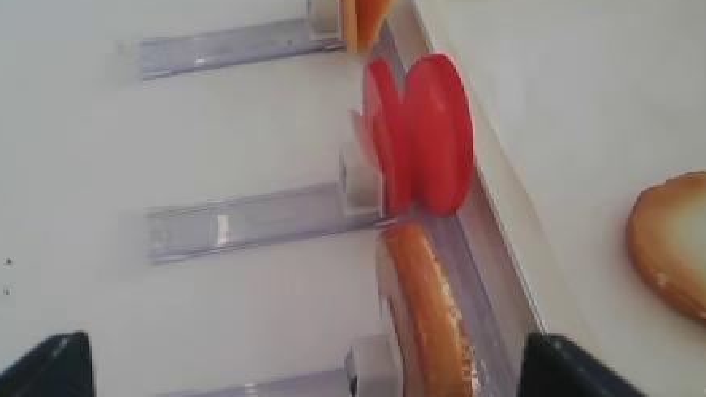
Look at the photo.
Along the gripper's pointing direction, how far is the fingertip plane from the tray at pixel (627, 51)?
39.4cm.
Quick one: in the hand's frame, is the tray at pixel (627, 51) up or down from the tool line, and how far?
Down: 3.5cm.
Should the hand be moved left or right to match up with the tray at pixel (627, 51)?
Right.
